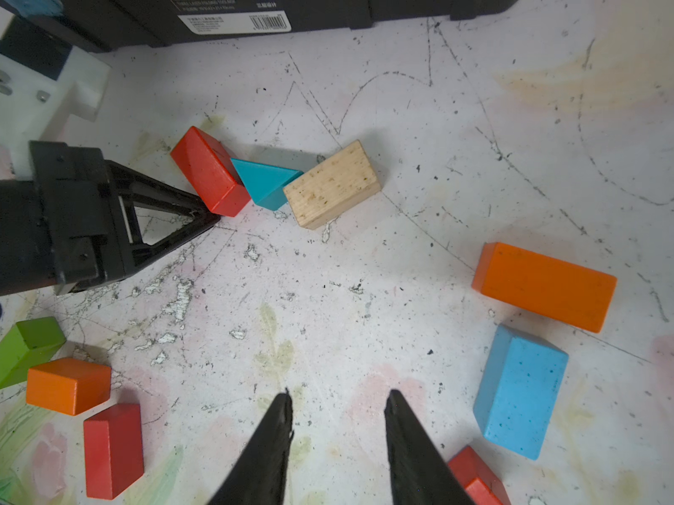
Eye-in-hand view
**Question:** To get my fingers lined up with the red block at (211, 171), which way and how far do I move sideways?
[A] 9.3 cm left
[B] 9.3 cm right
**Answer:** [A]

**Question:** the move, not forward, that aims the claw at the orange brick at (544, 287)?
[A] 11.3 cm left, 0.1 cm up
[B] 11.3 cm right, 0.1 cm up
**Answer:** [B]

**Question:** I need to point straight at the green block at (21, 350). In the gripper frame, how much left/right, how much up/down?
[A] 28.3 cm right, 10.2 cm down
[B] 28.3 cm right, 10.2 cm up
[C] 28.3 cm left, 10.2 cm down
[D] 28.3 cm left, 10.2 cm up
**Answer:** [C]

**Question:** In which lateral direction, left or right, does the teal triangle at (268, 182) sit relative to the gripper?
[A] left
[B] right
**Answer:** [A]

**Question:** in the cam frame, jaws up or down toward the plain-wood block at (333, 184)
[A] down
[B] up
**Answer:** [B]

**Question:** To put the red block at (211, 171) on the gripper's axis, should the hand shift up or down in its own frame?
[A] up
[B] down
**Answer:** [A]

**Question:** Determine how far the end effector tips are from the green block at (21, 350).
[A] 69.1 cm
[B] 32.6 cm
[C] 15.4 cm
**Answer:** [B]

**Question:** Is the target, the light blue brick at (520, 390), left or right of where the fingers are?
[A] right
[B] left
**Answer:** [A]

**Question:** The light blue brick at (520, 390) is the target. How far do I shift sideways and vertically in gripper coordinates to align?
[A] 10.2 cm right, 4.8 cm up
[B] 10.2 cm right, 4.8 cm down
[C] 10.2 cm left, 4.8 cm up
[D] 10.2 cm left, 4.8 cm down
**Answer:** [B]

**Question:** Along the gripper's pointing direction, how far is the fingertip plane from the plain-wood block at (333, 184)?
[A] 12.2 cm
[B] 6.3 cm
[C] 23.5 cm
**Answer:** [A]

